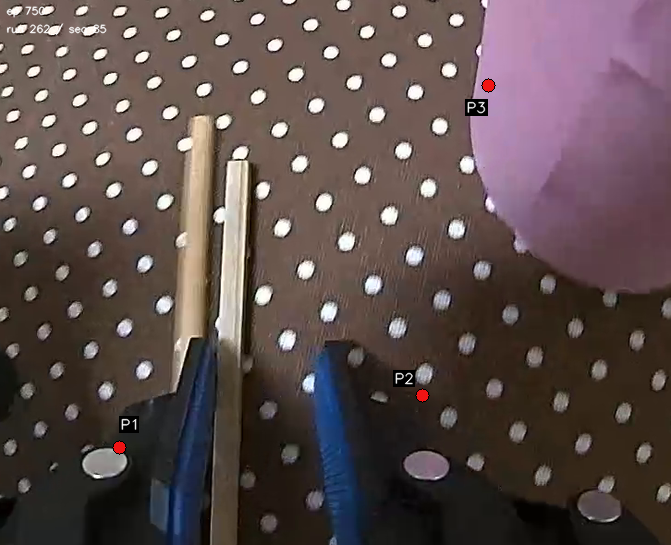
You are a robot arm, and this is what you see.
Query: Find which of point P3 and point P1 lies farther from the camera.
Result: Point P3, I'd say.
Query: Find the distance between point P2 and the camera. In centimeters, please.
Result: Maybe 12.3 centimetres.
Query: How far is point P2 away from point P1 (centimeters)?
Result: Somewhere around 6.6 centimetres.
